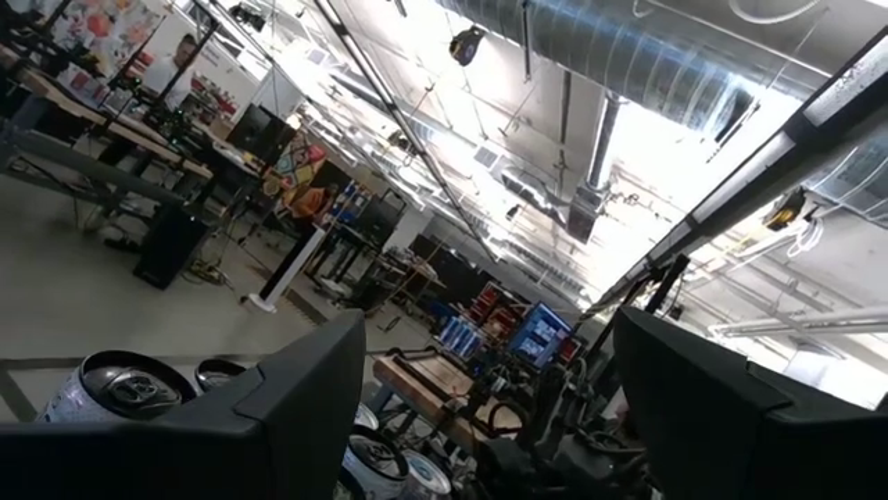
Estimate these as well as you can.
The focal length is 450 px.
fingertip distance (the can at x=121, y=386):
19.0 cm
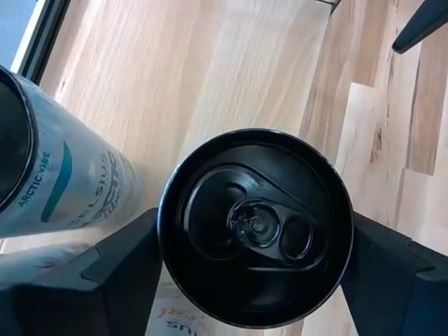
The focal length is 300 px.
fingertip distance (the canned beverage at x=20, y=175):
7.2 cm
